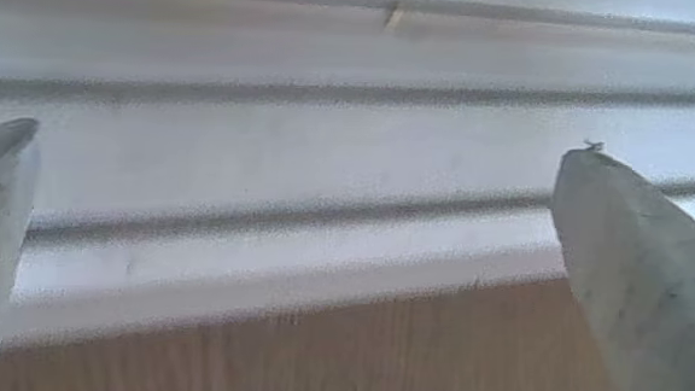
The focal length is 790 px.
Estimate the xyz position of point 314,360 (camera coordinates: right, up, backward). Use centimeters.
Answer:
(-1.6, -7.2, -34.7)

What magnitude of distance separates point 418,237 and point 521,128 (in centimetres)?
6.3

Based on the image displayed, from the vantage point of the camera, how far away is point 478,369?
0.40 metres

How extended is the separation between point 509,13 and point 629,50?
71 mm

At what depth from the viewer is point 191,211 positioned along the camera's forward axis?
0.782 feet

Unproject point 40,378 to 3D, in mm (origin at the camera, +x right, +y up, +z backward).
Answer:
(-113, -67, -276)

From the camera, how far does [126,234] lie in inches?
8.94

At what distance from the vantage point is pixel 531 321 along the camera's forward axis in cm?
42.2

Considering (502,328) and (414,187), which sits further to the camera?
(502,328)

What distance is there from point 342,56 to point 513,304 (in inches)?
7.86

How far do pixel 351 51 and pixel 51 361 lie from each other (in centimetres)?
15.6

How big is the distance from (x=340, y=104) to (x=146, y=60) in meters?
0.07

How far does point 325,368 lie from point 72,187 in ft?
0.56

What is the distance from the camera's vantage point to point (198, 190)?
23.9cm

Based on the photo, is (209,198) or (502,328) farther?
(502,328)

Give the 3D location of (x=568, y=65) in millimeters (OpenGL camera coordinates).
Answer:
(86, 52, -330)

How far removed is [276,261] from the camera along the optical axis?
260 mm

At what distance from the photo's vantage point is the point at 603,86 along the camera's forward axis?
13.50 inches

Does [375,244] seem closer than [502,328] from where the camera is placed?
Yes

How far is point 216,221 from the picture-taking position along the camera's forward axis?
24.4cm

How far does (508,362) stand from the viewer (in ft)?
1.36
